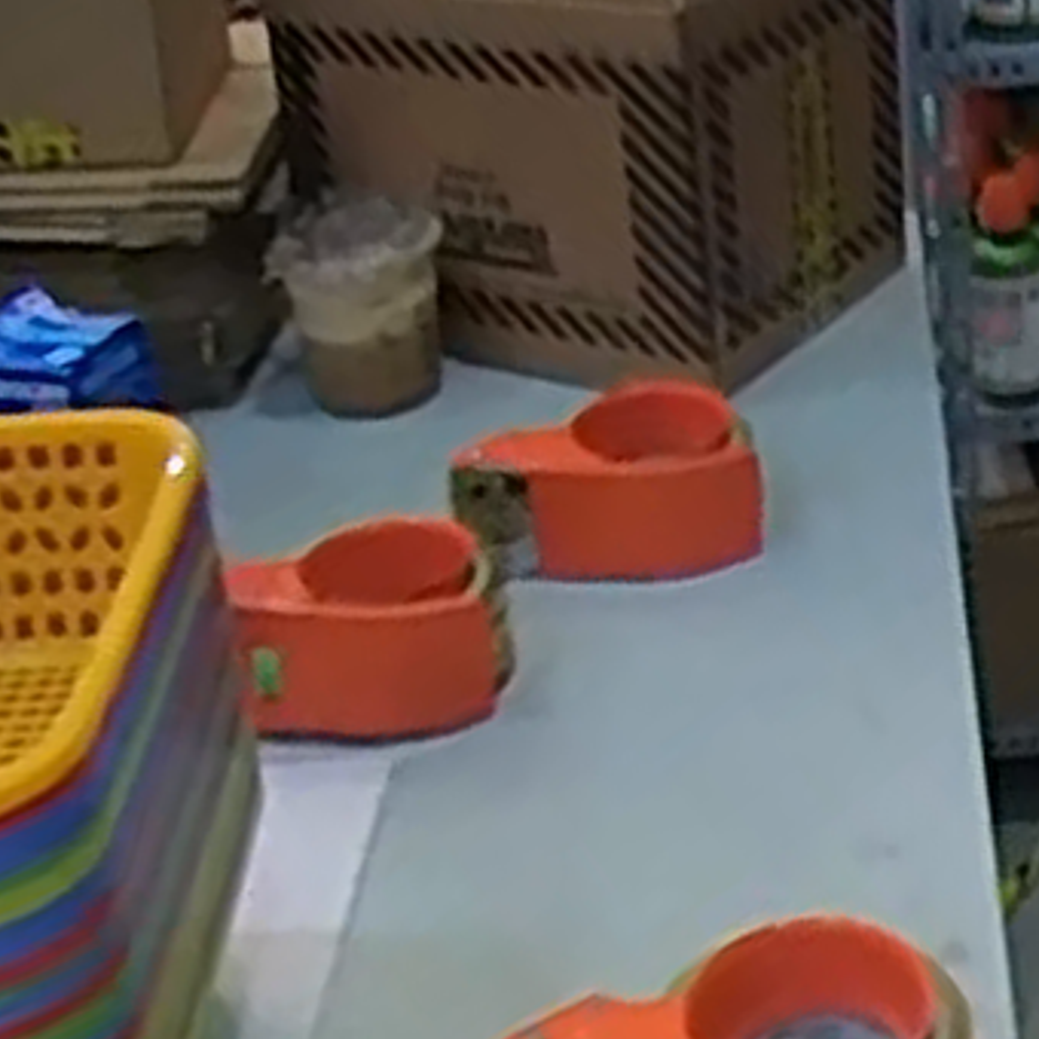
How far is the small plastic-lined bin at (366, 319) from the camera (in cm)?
121.3
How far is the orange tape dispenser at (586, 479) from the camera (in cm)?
102.3
